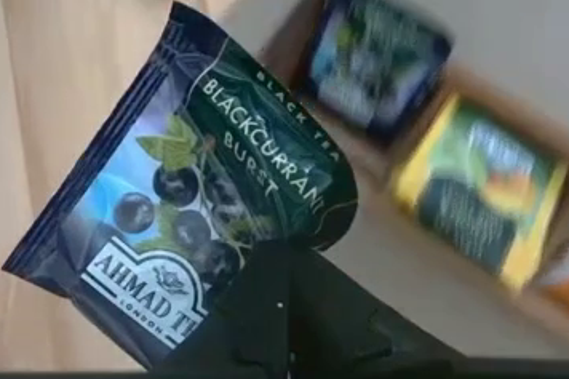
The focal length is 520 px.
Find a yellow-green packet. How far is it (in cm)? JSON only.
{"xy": [478, 189], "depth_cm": 22.8}
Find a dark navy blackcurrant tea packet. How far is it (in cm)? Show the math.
Position in the image: (183, 189)
Edge pixels: (111, 336), (282, 86)
Apparent size = sqrt((282 - 111)^2 + (336 - 86)^2) = 303 px
Actual size: about 6.8 cm
Distance = focal length * actual size / apparent size = 520 * 6.8 / 303 = 11.7 cm
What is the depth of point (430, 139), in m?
0.239
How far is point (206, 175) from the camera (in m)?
0.115
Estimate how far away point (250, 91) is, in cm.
11.5
